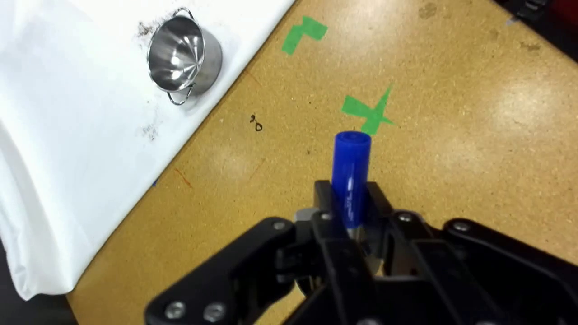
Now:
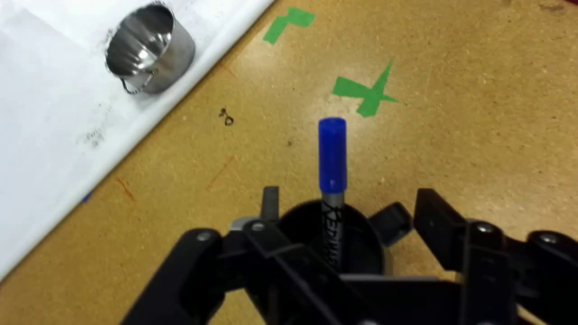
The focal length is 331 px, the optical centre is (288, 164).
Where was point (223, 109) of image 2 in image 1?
[252, 115]
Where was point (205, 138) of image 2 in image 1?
[240, 141]
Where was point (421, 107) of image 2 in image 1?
[411, 131]
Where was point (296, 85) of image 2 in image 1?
[311, 100]
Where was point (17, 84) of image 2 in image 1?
[71, 75]
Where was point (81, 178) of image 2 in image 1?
[148, 167]
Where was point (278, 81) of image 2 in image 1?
[296, 94]
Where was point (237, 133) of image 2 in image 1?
[266, 139]
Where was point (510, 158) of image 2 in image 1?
[473, 180]
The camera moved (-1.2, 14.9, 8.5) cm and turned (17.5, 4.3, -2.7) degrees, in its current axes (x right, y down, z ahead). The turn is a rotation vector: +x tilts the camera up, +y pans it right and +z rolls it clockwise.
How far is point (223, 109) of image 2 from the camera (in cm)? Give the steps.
In image 1: (252, 115)
Lens distortion: small
With the camera's turn undone = (252, 115) rotated by (-17.5, -4.3, 2.7) degrees = (226, 215)
Shift in y = 215 - 109 = 106 px
Pixels from centre = 215 - 164 = 51 px
Depth = (focal length × move down - pixels from centre × move ahead) / shift = (331 × 14.9 - 51 × 8.5) / 106 = (4931.9 - 433.5) / 106 = 4498.4 / 106 = 42.4 cm
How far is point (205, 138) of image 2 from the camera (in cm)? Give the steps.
In image 1: (240, 141)
Lens distortion: small
With the camera's turn undone = (240, 141) rotated by (-17.5, -4.3, 2.7) degrees = (211, 241)
Shift in y = 241 - 138 = 103 px
Pixels from centre = 241 - 164 = 77 px
Depth = (focal length × move down - pixels from centre × move ahead) / shift = (331 × 14.9 - 77 × 8.5) / 103 = (4931.9 - 654.5) / 103 = 4277.4 / 103 = 41.5 cm
